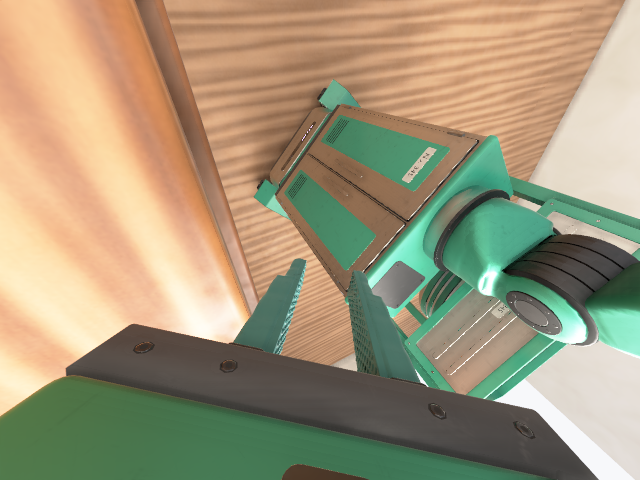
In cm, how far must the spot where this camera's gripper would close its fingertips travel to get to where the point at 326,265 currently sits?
35.1

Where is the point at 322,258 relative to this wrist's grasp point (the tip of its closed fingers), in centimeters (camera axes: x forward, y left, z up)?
(36.2, 0.0, -1.2)

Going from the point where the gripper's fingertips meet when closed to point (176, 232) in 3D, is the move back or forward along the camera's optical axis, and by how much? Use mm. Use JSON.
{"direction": "back", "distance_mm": 69}

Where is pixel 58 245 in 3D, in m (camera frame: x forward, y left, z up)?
(0.115, 0.128, -0.003)

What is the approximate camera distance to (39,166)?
0.318ft

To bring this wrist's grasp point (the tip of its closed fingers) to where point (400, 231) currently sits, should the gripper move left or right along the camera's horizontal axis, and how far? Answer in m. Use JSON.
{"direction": "right", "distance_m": 0.149}

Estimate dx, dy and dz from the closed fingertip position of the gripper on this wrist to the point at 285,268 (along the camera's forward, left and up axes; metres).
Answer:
(1.216, 0.216, -0.140)

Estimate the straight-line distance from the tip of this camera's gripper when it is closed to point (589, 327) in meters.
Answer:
0.341

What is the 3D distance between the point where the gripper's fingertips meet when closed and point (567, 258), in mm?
339

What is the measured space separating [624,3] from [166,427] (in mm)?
2786

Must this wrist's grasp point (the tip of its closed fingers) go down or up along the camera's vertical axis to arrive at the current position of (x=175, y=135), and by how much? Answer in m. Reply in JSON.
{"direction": "up", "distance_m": 0.084}

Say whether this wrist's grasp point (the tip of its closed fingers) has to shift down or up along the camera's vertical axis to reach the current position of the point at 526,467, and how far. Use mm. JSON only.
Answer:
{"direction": "down", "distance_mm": 20}

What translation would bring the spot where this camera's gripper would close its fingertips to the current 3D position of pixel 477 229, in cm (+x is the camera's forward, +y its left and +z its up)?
(17.3, -24.8, 5.0)

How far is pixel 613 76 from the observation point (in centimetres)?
155.6

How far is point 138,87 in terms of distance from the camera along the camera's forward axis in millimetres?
98

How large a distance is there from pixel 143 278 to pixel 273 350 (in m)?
0.106

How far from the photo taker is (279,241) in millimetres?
1289

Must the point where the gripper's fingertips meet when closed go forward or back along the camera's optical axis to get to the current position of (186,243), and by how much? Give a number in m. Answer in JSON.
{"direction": "back", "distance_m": 0.063}

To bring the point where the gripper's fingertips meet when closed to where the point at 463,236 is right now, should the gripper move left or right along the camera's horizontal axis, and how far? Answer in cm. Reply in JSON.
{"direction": "right", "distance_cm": 23.3}

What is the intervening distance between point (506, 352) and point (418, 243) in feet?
0.880
